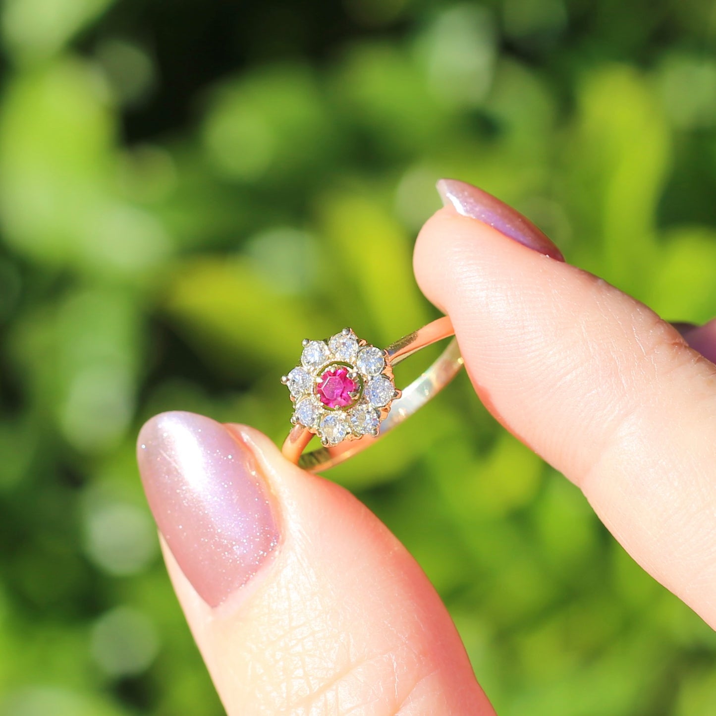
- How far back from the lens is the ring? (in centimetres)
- About 10.7 cm from the camera.
